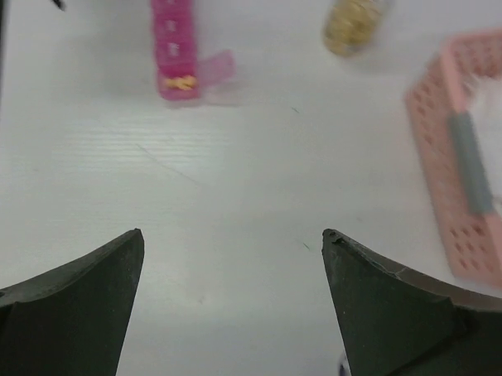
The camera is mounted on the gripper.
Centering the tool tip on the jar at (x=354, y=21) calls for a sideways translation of 110 millimeters right.
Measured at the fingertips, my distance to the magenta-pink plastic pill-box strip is 260 millimeters.
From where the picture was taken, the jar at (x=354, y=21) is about 293 millimeters away.
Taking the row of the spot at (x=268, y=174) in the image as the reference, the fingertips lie below it.
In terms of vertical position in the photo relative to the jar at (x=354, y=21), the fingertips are further down.
